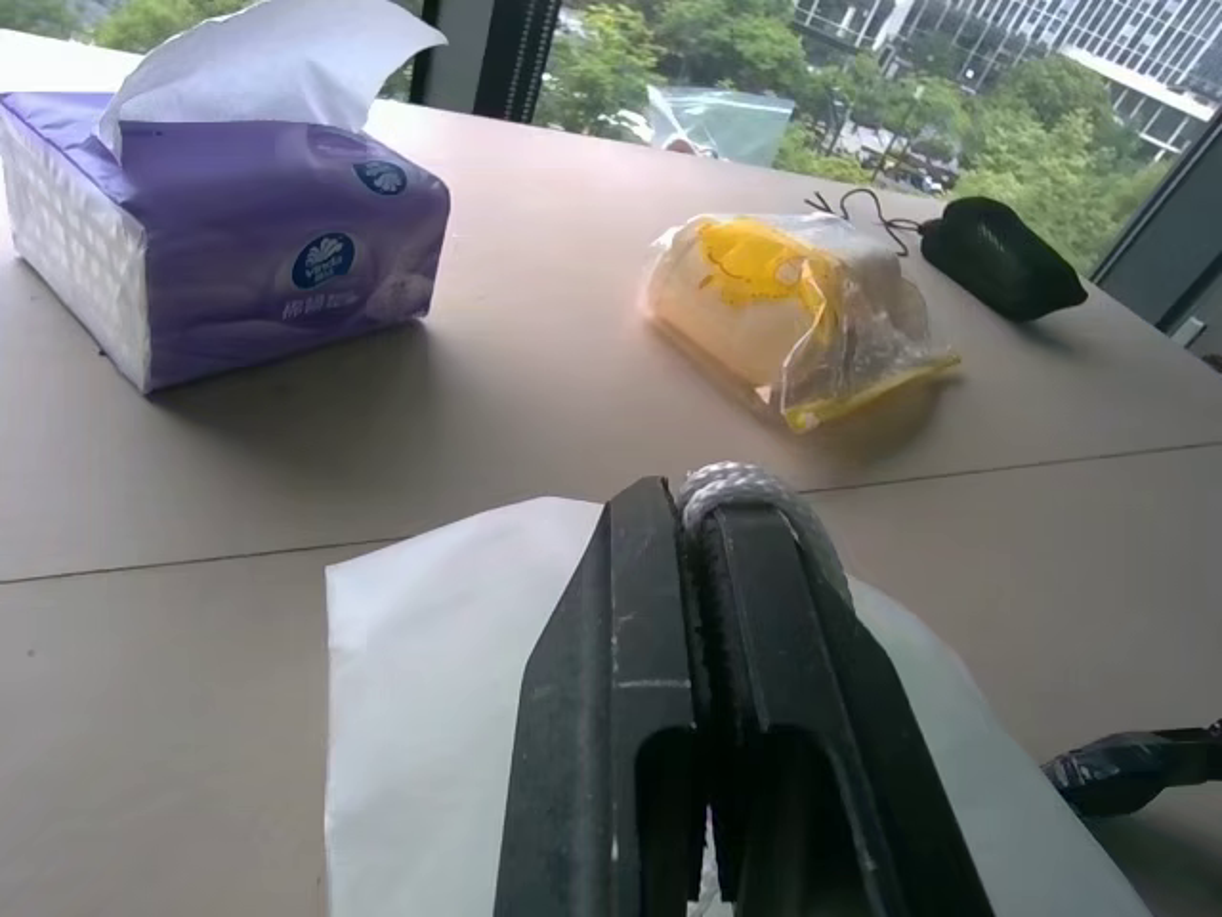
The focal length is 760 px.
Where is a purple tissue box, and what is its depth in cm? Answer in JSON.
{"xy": [226, 230], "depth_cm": 22.4}
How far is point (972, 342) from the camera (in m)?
0.531
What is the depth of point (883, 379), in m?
0.401
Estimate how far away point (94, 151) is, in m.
0.224
